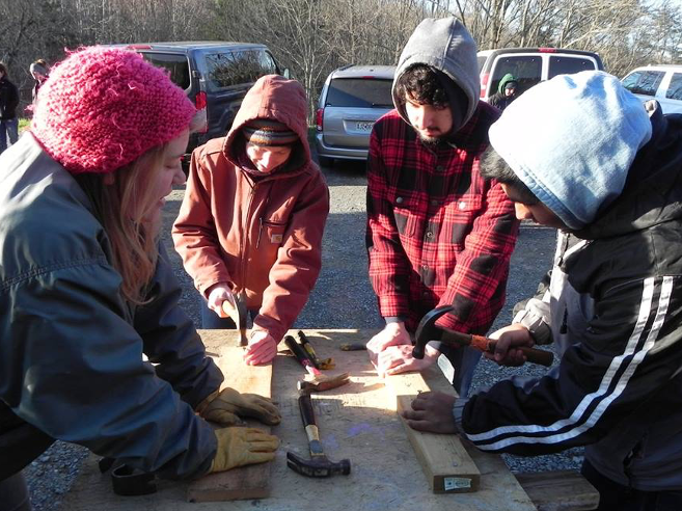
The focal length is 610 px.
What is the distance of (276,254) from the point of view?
263cm

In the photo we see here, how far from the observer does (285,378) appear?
211cm

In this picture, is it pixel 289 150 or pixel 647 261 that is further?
pixel 289 150

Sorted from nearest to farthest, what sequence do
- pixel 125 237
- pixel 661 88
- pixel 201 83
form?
1. pixel 125 237
2. pixel 201 83
3. pixel 661 88

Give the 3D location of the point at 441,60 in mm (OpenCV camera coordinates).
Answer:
(349, -675, 2117)

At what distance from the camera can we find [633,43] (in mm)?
21708

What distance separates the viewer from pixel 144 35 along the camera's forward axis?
22.5m

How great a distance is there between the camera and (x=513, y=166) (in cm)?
142

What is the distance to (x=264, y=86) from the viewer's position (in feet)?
8.26

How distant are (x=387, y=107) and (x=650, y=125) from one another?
9.20m

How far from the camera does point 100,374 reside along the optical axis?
3.96 feet

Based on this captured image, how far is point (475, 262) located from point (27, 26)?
2157cm

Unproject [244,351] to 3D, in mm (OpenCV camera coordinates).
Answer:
(-359, 357, 2272)

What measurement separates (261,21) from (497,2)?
24.9 ft

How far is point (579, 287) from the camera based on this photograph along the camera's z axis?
1.51m

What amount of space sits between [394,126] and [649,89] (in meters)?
12.3

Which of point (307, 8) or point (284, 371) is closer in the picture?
point (284, 371)

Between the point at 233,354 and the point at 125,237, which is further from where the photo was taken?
the point at 233,354

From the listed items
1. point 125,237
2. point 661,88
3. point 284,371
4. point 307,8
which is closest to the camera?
point 125,237

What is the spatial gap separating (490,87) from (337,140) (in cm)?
290

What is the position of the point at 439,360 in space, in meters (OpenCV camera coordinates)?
(0.38, 0.40, 2.33)

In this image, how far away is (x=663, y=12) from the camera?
856 inches

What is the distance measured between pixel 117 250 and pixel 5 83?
447 inches
